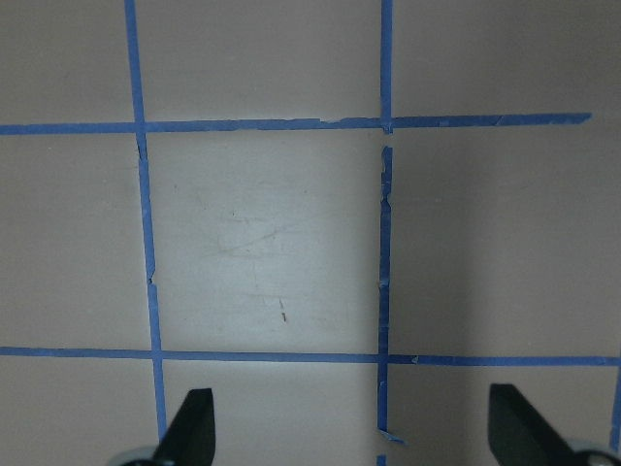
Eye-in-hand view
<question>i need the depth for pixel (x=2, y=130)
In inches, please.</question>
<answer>Depth: 17.7 inches.</answer>
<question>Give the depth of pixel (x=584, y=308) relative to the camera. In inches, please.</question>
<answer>Roughly 17.4 inches.</answer>
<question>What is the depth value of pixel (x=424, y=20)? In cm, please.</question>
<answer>40.4 centimeters or so.</answer>
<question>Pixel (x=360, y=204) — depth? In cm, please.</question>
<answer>Estimated at 43.8 centimeters.</answer>
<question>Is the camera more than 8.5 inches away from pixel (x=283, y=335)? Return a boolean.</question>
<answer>true</answer>
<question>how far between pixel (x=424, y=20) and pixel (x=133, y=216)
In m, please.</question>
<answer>My estimate is 0.335 meters.</answer>
